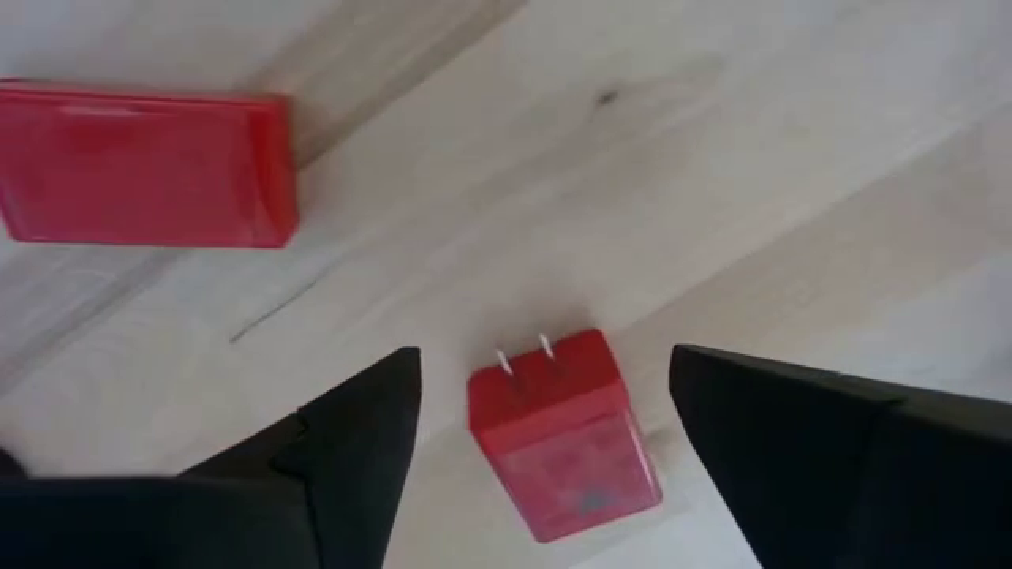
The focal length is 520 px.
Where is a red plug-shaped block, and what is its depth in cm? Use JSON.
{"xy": [563, 435], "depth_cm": 14.5}
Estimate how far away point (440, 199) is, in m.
0.14
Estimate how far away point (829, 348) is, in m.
0.17
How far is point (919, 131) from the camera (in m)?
0.14
